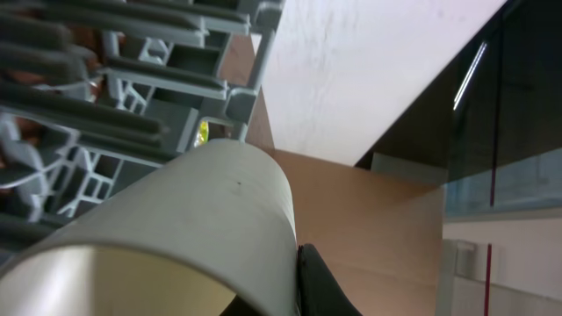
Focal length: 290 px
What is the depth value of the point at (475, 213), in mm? 1828 millimeters or so.
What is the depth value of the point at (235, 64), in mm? 484 millimeters or so.
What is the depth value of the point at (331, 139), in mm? 996 millimeters or so.
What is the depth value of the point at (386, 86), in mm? 601 millimeters or so.
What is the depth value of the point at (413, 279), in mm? 1172 millimeters or so.
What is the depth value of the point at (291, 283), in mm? 78 millimeters or so.
